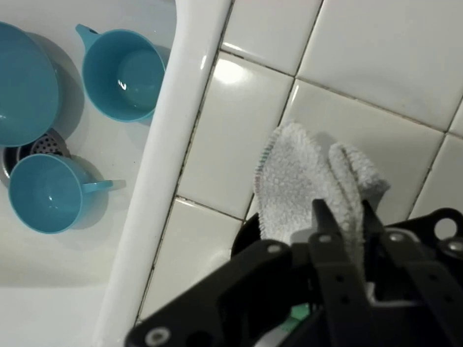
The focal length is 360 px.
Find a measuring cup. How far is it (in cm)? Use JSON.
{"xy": [123, 63], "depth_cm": 43.2}
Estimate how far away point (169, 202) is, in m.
0.276
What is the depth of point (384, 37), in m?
0.243
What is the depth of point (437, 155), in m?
0.253
